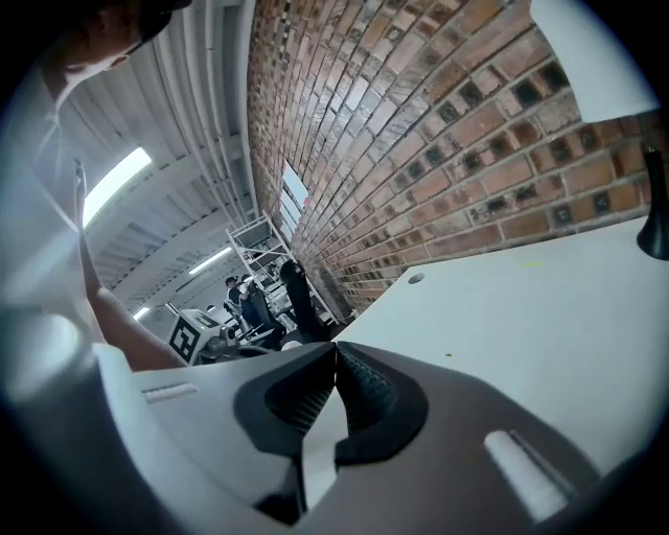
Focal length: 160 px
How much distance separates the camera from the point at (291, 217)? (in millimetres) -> About 1457 mm
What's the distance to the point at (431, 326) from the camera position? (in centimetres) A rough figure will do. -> About 27 cm
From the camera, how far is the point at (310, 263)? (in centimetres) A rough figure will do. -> About 178 cm
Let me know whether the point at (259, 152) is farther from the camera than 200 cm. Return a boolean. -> False
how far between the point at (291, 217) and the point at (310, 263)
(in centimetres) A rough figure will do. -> About 57 cm
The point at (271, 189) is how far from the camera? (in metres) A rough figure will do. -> About 1.49 m
